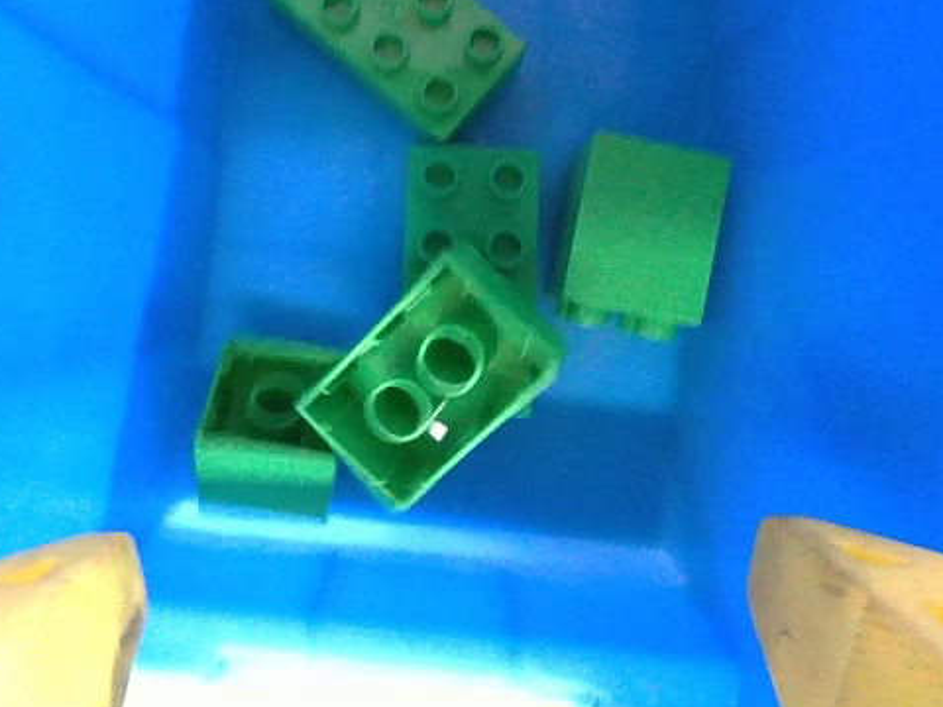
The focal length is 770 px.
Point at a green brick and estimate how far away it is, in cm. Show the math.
Location: (458, 358)
Endpoints: (378, 324), (489, 435)
Apparent size = sqrt((489 - 378)**2 + (435 - 324)**2) = 157 px
Real size ~ 3.2 cm
Distance = focal length * real size / apparent size = 770 * 3.2 / 157 = 15.7 cm
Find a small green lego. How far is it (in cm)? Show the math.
Location: (472, 193)
Endpoints: (407, 225), (537, 225)
Apparent size = 537 - 407 = 130 px
Real size ~ 3.0 cm
Distance = focal length * real size / apparent size = 770 * 3.0 / 130 = 17.8 cm
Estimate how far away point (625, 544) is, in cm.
19.7
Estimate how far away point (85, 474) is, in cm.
13.8
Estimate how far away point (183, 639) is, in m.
0.146
